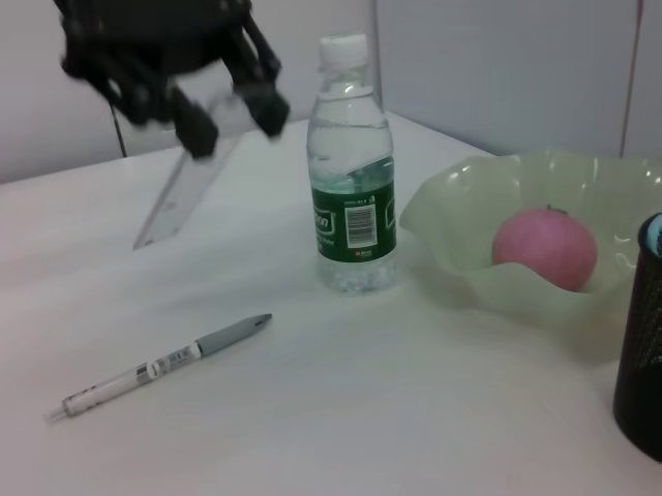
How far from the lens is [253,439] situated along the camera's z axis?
0.338 m

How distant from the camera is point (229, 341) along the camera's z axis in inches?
16.15

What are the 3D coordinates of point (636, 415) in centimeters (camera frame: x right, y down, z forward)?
(14.5, 8.1, 30.6)

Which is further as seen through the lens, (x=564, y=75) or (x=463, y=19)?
(x=463, y=19)

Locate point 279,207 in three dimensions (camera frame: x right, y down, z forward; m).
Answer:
(-0.057, -0.042, 0.611)

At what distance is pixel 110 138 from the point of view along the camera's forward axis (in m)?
0.796

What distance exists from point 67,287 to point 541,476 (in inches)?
14.97

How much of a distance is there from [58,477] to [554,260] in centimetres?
31.0

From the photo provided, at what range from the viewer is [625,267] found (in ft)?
1.488

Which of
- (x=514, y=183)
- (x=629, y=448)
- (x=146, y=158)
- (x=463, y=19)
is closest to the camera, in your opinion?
(x=629, y=448)

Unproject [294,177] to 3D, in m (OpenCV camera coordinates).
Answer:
(-0.047, -0.079, 0.678)

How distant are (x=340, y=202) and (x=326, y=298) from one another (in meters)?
0.078

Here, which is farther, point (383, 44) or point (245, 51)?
point (383, 44)

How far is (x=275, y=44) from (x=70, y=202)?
33.3 centimetres

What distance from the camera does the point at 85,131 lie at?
2.551 feet

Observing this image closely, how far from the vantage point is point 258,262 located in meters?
0.513

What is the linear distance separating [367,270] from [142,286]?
0.182 m

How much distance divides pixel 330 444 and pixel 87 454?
13.1 cm

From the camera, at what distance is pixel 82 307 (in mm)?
474

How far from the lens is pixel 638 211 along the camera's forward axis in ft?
1.567

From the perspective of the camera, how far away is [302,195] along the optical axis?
0.632 metres

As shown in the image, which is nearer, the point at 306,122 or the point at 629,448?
the point at 629,448

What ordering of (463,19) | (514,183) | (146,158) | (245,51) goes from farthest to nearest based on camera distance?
(146,158) → (463,19) → (514,183) → (245,51)
